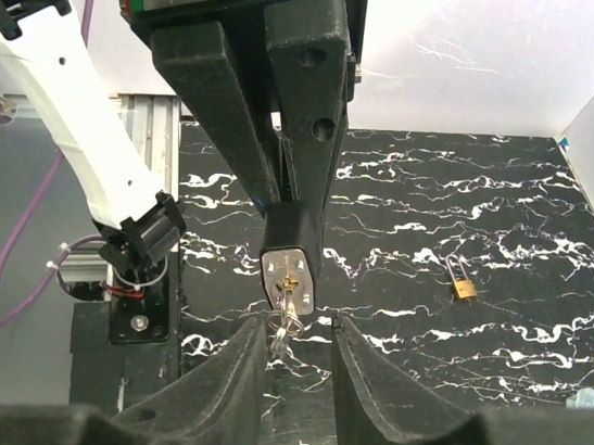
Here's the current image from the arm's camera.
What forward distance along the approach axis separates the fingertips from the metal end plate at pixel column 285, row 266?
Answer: roughly 2.4 cm
